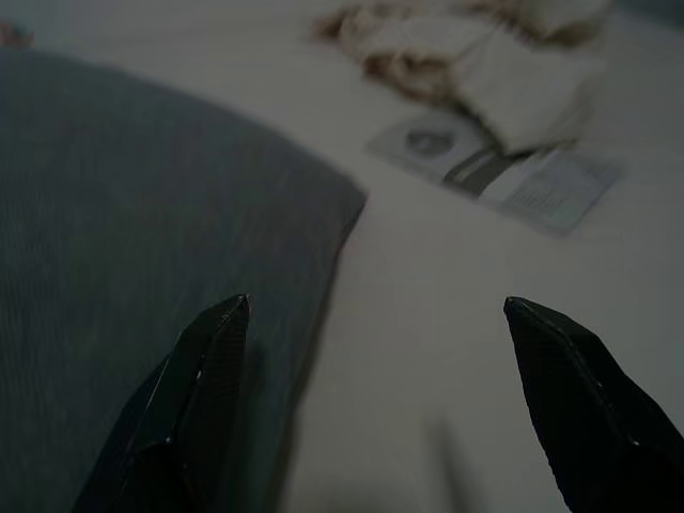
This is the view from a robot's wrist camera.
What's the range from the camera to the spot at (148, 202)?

16.1 cm

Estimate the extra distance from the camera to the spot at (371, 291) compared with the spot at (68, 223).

12.4 cm

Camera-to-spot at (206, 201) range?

17.5 cm

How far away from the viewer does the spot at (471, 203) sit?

33.2 cm

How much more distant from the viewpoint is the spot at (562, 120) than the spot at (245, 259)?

21.9 cm

